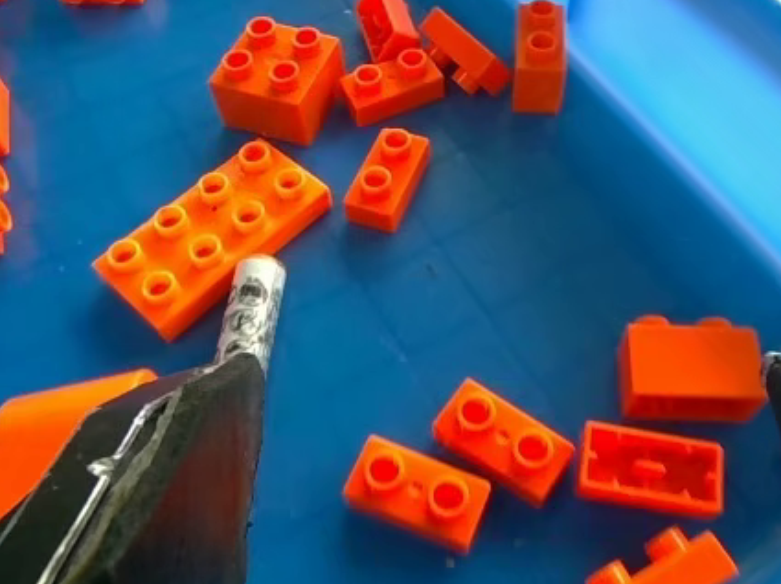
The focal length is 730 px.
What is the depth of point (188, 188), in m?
0.215
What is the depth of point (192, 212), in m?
0.200
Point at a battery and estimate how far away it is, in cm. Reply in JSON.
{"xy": [249, 311], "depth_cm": 18.3}
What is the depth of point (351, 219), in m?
0.206
